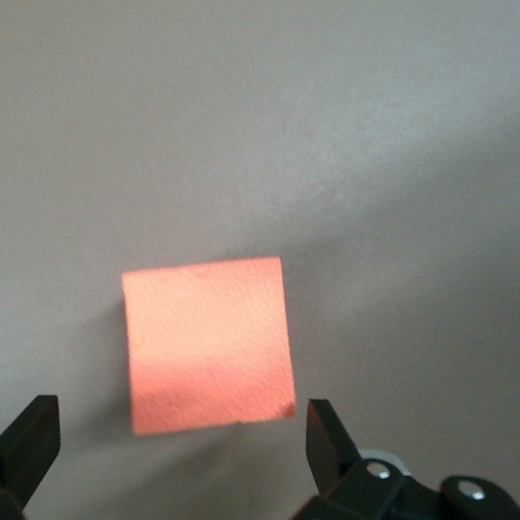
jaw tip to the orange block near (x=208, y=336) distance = 4 centimetres.
